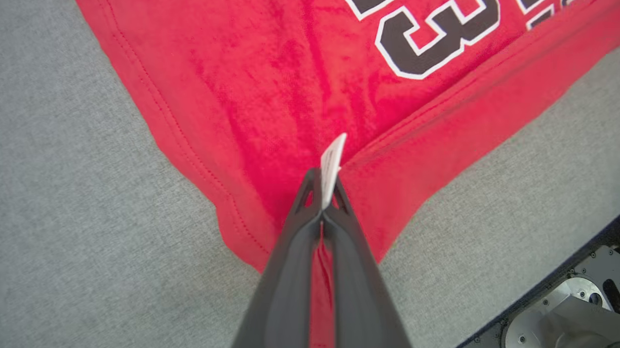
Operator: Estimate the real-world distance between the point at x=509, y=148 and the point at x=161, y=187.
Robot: Approx. 8.0 inches.
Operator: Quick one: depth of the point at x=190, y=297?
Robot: Approx. 5.2 inches.
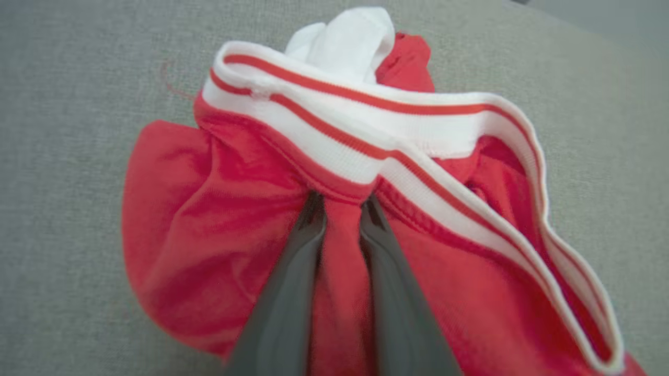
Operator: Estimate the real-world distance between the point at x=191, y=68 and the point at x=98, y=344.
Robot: Approx. 4.5 inches.
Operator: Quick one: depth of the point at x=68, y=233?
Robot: Approx. 3.6 inches.
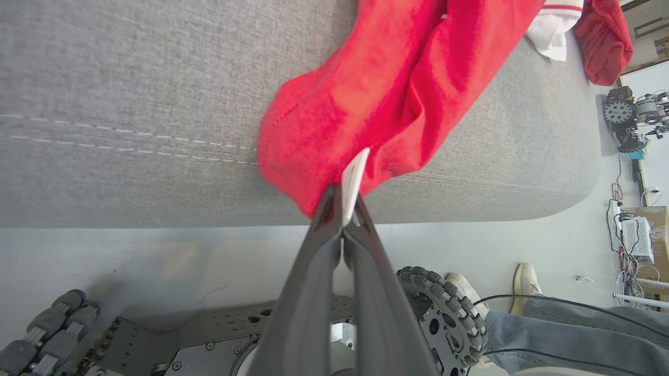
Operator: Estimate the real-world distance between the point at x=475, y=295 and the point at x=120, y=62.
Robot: Approx. 30.8 inches.
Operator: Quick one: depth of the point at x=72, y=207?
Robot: Approx. 4.1 inches.
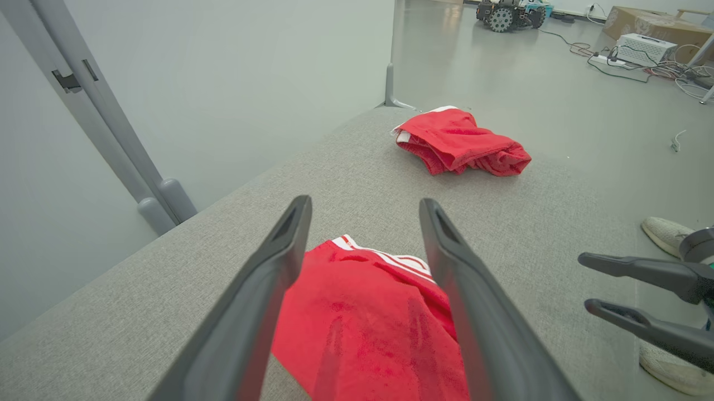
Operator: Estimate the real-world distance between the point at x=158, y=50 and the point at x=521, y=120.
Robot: Approx. 52.1 inches.
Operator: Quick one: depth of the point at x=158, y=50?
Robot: Approx. 18.3 inches.
